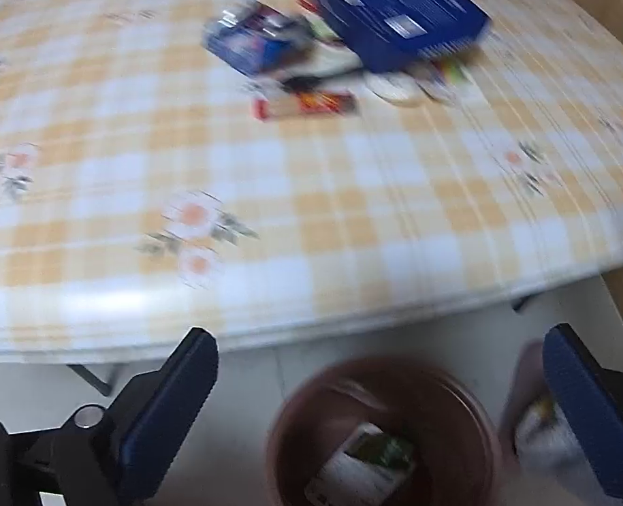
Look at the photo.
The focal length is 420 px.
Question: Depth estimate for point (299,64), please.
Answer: 37.0 centimetres

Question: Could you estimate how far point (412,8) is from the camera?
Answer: 34.8 centimetres

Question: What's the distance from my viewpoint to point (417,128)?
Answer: 33.7 centimetres

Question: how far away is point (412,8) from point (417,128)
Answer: 13.1 centimetres

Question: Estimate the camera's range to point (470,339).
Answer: 76.6 centimetres

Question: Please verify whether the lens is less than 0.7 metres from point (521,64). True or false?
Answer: True

